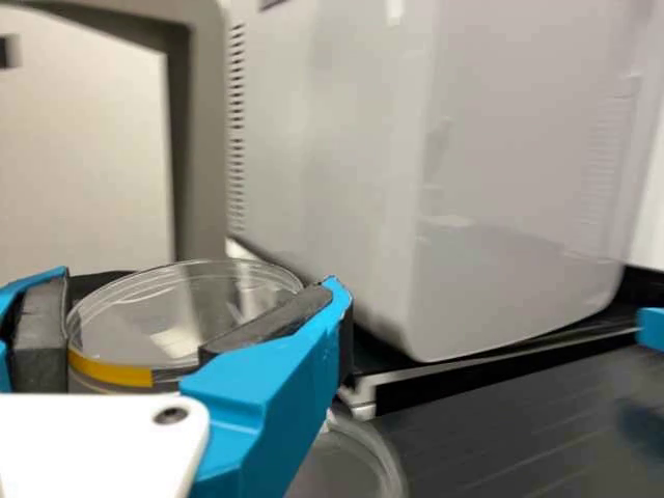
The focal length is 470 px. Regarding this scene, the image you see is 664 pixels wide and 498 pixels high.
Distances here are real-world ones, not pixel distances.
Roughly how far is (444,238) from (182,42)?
7.45 inches

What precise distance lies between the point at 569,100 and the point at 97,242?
2.609 ft

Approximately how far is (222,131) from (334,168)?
86 mm

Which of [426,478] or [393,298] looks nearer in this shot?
[426,478]

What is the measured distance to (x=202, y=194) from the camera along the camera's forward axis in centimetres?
28.6

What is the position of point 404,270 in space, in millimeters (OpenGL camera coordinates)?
(46, -15, -282)

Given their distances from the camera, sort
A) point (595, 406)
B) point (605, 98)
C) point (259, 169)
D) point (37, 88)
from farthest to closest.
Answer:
1. point (37, 88)
2. point (259, 169)
3. point (605, 98)
4. point (595, 406)

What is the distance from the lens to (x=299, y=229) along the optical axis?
0.392 metres

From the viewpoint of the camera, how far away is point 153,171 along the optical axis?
84.5 centimetres

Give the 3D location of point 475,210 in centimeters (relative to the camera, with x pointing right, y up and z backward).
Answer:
(9.2, 2.2, -29.3)

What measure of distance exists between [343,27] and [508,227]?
172 millimetres

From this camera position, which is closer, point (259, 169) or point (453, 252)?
point (453, 252)

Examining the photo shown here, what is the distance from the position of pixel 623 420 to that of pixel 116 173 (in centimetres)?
80.6

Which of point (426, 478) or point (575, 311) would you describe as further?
point (575, 311)

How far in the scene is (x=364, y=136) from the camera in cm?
29.8

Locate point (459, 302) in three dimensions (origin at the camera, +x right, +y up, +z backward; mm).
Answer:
(86, -38, -307)

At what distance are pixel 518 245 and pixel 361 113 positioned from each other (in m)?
0.142

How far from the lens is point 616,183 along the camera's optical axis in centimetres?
38.3

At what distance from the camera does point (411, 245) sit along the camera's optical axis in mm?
276

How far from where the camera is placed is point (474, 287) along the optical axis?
1.024 feet

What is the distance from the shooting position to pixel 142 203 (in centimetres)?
85.6

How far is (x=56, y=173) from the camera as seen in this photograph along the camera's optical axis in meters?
0.784

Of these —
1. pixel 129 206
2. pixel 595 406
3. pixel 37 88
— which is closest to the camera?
pixel 595 406
